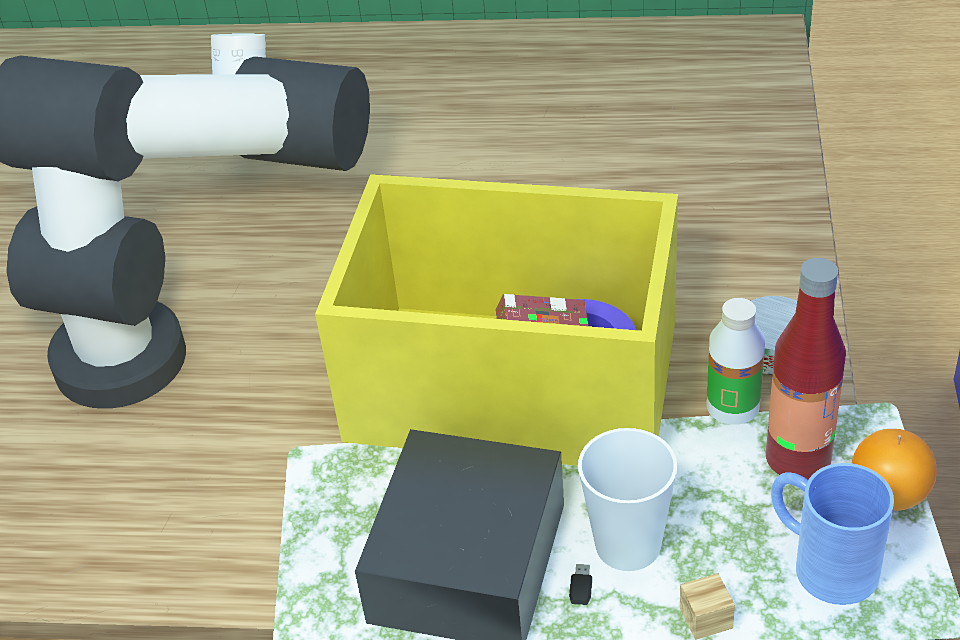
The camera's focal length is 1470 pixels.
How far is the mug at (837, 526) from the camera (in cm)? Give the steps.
True size ≈ 11.9 cm
Edge pixels: (826, 466), (851, 603)
Apparent size = √((851 - 826)² + (603 - 466)²) = 139 px
Distance = focal length · true size / apparent size = 1470 · 11.9 / 139 = 125.8 cm
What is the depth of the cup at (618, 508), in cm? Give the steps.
True size ≈ 12.2 cm
Edge pixels: (607, 564), (635, 429)
Apparent size = √((635 - 607)² + (564 - 429)²) = 138 px
Distance = focal length · true size / apparent size = 1470 · 12.2 / 138 = 130.0 cm
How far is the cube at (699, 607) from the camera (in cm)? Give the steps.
True size ≈ 4.3 cm
Edge pixels: (682, 613), (731, 598)
Apparent size = √((731 - 682)² + (613 - 598)²) = 51 px
Distance = focal length · true size / apparent size = 1470 · 4.3 / 51 = 123.9 cm
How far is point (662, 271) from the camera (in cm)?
130.9
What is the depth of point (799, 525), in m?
1.27
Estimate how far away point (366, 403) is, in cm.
137.3
